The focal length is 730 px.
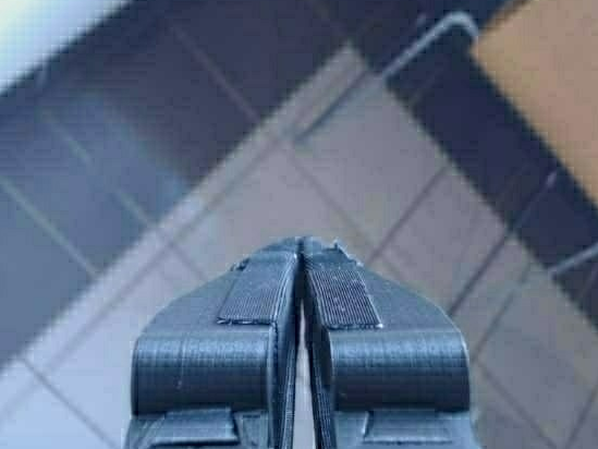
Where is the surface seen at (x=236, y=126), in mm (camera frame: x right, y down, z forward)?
(-114, -179, 1328)

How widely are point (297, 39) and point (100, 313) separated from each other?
64.4 centimetres

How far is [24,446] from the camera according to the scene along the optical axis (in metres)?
1.085

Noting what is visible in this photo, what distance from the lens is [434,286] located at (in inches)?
56.01

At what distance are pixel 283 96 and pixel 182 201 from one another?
29.3cm

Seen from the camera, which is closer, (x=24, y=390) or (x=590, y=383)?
(x=24, y=390)

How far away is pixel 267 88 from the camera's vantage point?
136.8 cm

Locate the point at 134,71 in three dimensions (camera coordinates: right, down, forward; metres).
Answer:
(-0.288, -0.268, 1.272)

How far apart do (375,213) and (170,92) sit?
44.7cm

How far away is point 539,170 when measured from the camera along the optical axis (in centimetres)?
159.6

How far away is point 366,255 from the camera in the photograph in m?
1.378

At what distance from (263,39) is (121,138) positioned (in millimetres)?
344

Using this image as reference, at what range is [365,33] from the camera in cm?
148.3

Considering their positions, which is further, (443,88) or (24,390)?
(443,88)

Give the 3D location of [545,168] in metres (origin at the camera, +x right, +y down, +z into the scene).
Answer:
(0.548, -0.126, 1.602)

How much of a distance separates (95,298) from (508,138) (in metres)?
0.938

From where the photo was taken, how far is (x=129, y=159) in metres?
1.238

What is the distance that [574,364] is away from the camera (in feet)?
5.008

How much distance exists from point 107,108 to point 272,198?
0.328 m

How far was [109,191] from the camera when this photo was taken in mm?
1216
